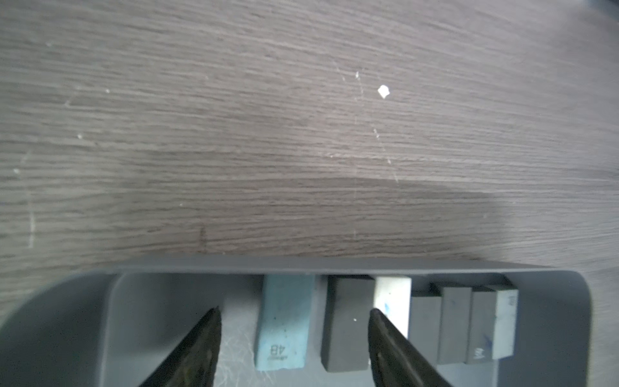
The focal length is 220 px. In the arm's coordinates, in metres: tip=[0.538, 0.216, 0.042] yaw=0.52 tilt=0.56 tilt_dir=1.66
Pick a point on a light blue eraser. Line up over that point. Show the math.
Light blue eraser: at (284, 322)
Spot straight below the gripper: (293, 303)
Offset right in the image ≈ -0.004 m
Offset up in the image ≈ -0.009 m
Image right, in the arm's axes = (cos(yaw), sin(yaw)) = (cos(0.52), sin(0.52)) = (0.868, 0.497)
Image up, in the arm's axes = (-sin(yaw), cos(yaw)) = (-0.497, 0.868)
Move = offset right * image right + offset up * image up = -0.004 * (0.868, 0.497) + (-0.009) * (-0.497, 0.868) = (0.001, -0.010) m
Target = tip + move = (0.538, 0.216) + (0.001, -0.010) = (0.539, 0.206) m
Distance to move = sqrt(0.001^2 + (-0.010)^2) = 0.010 m
Already lined up (within 0.02 m)? 0.010 < 0.02, so yes
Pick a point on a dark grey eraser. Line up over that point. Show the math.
Dark grey eraser: at (347, 325)
Spot straight below the gripper: (293, 303)
Offset right in the image ≈ 0.030 m
Offset up in the image ≈ -0.015 m
Image right, in the arm's axes = (cos(yaw), sin(yaw)) = (cos(0.52), sin(0.52)) = (0.868, 0.497)
Image up, in the arm's axes = (-sin(yaw), cos(yaw)) = (-0.497, 0.868)
Move = offset right * image right + offset up * image up = 0.030 * (0.868, 0.497) + (-0.015) * (-0.497, 0.868) = (0.033, 0.002) m
Target = tip + move = (0.538, 0.216) + (0.033, 0.002) = (0.571, 0.218) m
Distance to move = sqrt(0.033^2 + 0.002^2) = 0.033 m
Already lined up (within 0.02 m)? 0.033 >= 0.02, so no
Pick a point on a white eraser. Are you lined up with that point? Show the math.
White eraser: at (393, 298)
Spot straight below the gripper: (293, 303)
Offset right in the image ≈ 0.058 m
Offset up in the image ≈ -0.003 m
Image right, in the arm's axes = (cos(yaw), sin(yaw)) = (cos(0.52), sin(0.52)) = (0.868, 0.497)
Image up, in the arm's axes = (-sin(yaw), cos(yaw)) = (-0.497, 0.868)
Move = offset right * image right + offset up * image up = 0.058 * (0.868, 0.497) + (-0.003) * (-0.497, 0.868) = (0.052, 0.026) m
Target = tip + move = (0.538, 0.216) + (0.052, 0.026) = (0.590, 0.242) m
Distance to move = sqrt(0.052^2 + 0.026^2) = 0.058 m
Lined up (within 0.02 m)? 0.058 >= 0.02, so no
